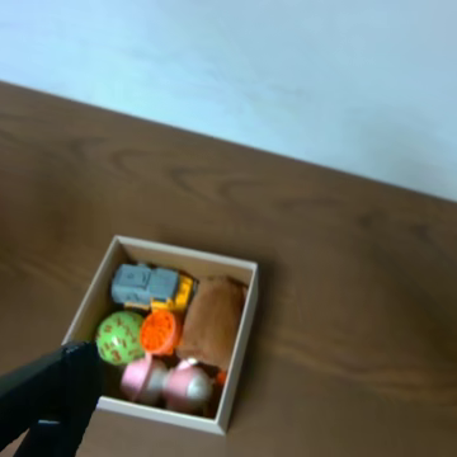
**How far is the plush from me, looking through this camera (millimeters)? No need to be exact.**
498

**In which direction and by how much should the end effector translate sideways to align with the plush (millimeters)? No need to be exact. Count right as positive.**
-92

